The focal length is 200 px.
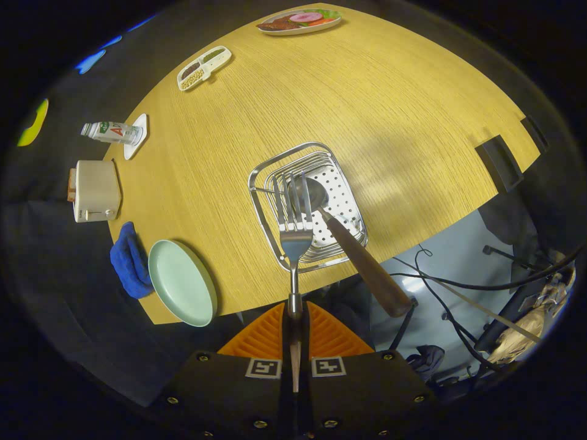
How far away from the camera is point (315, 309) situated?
12.4cm

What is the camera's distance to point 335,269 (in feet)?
0.828

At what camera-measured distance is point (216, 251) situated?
0.309 m

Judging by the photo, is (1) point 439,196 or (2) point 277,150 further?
(2) point 277,150

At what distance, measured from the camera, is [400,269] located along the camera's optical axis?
3.073 feet

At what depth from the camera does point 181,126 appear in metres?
0.326

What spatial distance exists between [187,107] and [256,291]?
45.6 cm

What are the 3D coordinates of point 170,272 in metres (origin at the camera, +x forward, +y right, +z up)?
(0.354, -0.270, -0.130)

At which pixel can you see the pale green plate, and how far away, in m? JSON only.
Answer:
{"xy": [182, 283], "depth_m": 0.345}

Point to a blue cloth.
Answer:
[128,259]

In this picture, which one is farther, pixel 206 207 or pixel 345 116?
pixel 206 207

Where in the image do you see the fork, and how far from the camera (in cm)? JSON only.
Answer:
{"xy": [296, 244], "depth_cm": 13.5}

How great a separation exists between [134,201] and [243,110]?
1.305 feet

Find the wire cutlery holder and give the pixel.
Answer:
(261,201)

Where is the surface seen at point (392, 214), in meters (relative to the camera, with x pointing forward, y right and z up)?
(0.214, 0.117, 0.008)

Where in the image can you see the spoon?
[341, 236]

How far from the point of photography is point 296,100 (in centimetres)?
24.3

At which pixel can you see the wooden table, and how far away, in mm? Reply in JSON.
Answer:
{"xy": [391, 110], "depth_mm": 197}

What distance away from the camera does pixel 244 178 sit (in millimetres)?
281

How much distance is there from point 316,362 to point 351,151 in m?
0.241

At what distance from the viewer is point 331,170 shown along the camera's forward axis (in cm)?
23.0

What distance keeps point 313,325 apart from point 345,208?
0.161 m

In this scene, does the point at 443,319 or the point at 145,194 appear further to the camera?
the point at 443,319
